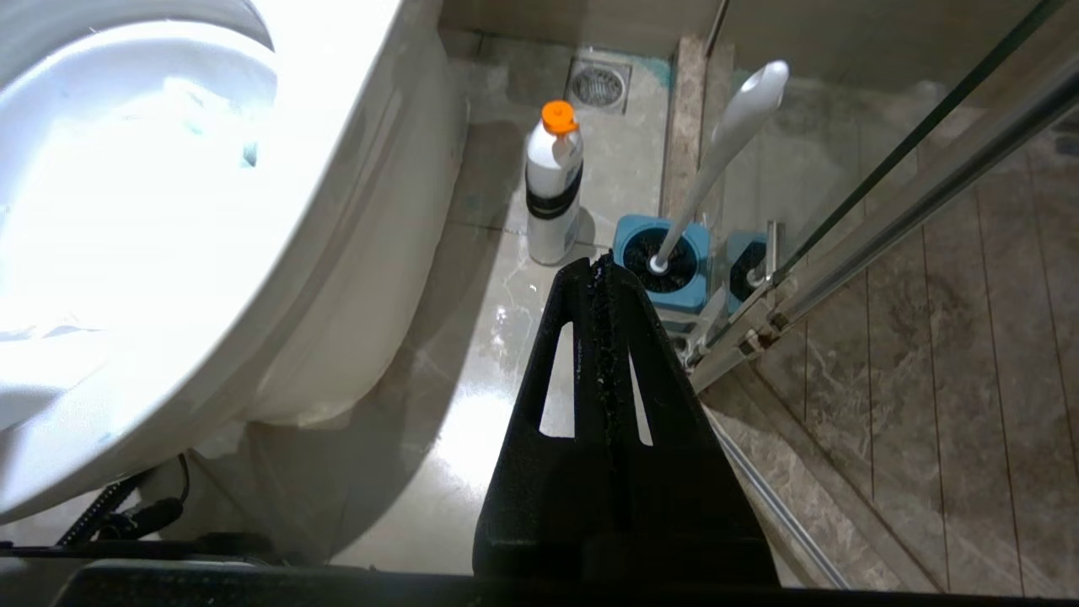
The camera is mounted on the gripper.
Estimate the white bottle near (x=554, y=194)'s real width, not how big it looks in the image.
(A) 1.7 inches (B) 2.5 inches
B
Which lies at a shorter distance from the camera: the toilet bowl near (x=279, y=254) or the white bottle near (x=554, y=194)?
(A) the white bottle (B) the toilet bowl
B
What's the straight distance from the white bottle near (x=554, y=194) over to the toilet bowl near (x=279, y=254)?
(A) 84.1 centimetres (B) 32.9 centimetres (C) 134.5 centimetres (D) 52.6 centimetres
B
